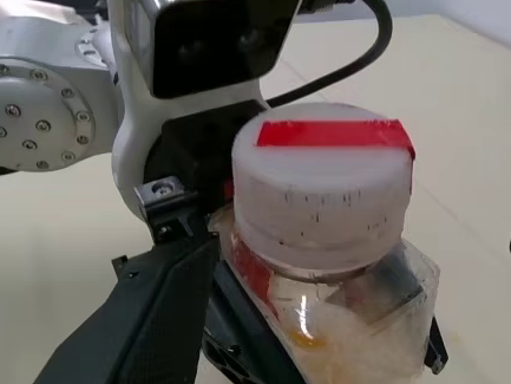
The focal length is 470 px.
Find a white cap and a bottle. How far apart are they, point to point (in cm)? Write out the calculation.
White cap: pixel (321, 209), depth ≈ 9.4 cm
Bottle: pixel (314, 245), depth ≈ 9.9 cm
Gap across the image ≈ 0.8 cm
Depth gap = 9.9 - 9.4 = 0.5 cm
Total distance = sqrt(gap across the image^2 + depth gap^2) = sqrt(0.8^2 + 0.5^2) = 0.9 cm
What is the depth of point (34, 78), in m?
0.184
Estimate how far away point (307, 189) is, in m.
0.093
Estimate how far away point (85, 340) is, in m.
0.062
